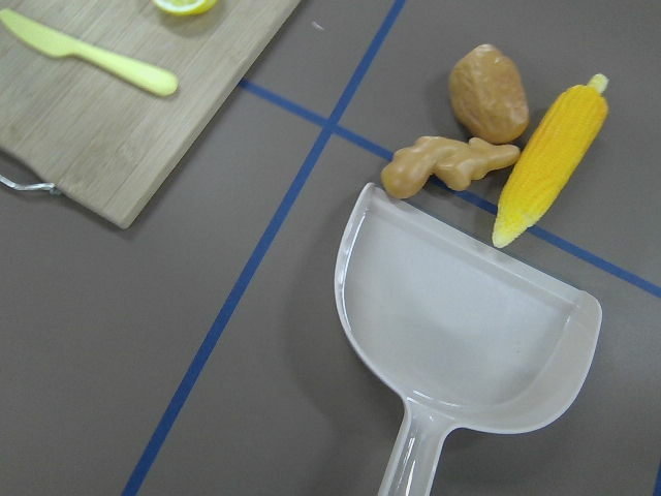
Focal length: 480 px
Width-wise, the corn comes in at 46 mm.
